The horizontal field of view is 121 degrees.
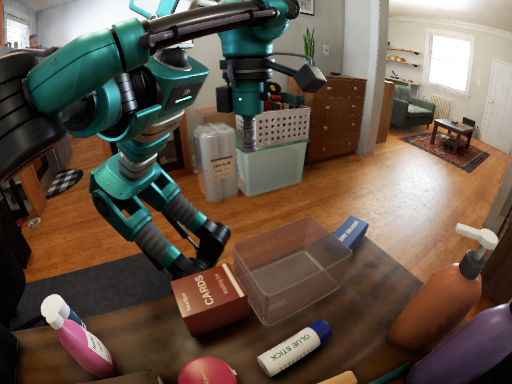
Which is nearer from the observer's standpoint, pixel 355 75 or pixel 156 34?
pixel 156 34

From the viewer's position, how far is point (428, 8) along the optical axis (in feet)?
10.72

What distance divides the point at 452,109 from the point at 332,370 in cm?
675.2

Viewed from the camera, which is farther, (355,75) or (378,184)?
(355,75)

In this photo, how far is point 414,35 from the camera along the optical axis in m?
4.57

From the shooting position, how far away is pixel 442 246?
136.3cm

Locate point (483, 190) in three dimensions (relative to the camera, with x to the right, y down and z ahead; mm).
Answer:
(2747, -18, 2023)

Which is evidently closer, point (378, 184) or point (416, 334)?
point (416, 334)

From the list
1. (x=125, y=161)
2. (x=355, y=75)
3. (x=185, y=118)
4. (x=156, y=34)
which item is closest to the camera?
(x=156, y=34)

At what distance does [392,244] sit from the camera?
143.3 centimetres

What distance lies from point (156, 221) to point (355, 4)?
9.930 ft

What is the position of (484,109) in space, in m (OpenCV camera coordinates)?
(5.291, -1.910, 3.615)

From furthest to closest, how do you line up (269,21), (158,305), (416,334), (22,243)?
(22,243) → (158,305) → (416,334) → (269,21)

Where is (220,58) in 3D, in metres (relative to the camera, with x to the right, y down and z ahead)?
(-0.317, -1.192, 1.930)

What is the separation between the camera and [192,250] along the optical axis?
1.44 meters

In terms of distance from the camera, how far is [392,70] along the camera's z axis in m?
5.65

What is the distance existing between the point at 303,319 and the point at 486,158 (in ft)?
16.25

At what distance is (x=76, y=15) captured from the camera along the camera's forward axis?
274.5 cm

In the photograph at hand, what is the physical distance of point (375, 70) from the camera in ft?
7.11

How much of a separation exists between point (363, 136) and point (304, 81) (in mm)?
2732

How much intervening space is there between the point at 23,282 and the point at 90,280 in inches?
20.97

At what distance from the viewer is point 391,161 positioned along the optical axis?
2616 mm

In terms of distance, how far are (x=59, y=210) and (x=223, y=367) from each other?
236.7 centimetres
